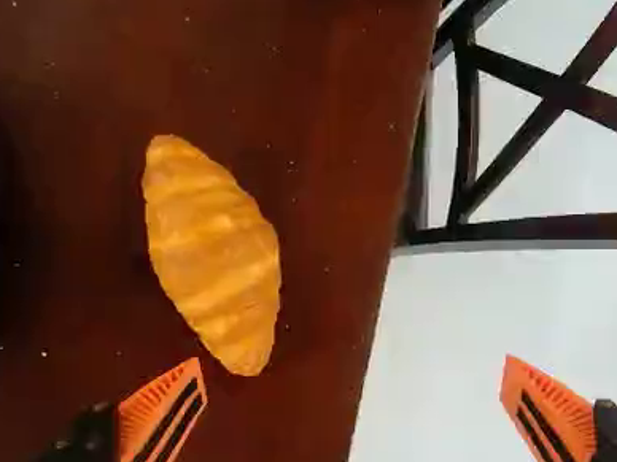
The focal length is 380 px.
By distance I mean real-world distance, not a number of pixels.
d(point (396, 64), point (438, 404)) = 99.9 centimeters.
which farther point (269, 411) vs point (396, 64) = Point (396, 64).
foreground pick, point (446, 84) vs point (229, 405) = Point (229, 405).
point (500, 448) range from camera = 103.1 centimeters.
